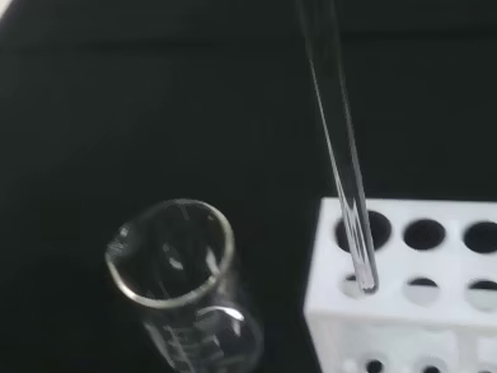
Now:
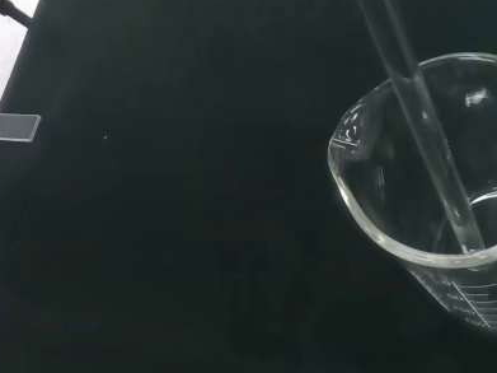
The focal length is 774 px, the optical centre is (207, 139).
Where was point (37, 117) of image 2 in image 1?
out of view
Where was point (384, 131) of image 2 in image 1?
[141, 243]
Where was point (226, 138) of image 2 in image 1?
[42, 266]
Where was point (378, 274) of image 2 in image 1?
[135, 355]
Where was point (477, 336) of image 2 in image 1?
out of view
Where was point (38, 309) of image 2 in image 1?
out of view
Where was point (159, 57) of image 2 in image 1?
out of view
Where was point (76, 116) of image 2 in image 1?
out of view
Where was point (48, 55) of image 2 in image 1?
out of view
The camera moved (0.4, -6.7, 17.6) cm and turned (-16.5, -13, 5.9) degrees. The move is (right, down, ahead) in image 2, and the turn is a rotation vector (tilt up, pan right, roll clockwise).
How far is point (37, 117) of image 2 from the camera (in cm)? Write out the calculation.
In image 1: out of view, so can't triangulate
Depth by eye ≈ 47.7 cm
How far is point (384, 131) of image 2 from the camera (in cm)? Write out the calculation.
In image 1: (141, 243)
Lens distortion: small
Corrected for the turn = (141, 243) rotated by (16.5, 13, -5.9) degrees = (318, 15)
Shift in y = 15 - 131 = -116 px
Pixels from centre = 15 - 139 = -124 px
Depth = (focal length × move down - pixels from centre × move ahead) / shift = (774 × (-6.7) - (-124) × 17.6) / (-116) = (-5185.8 - (-2182.4)) / (-116) = -3003.4 / (-116) = 25.9 cm
